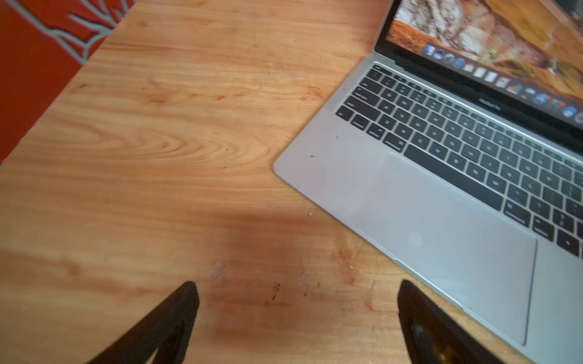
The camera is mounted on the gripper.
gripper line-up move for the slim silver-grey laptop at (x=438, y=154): 145 mm right; 13 mm up.
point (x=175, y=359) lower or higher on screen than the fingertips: Lower.
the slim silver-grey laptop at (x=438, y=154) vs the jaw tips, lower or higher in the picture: Higher.
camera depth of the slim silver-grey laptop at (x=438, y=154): 206 mm.
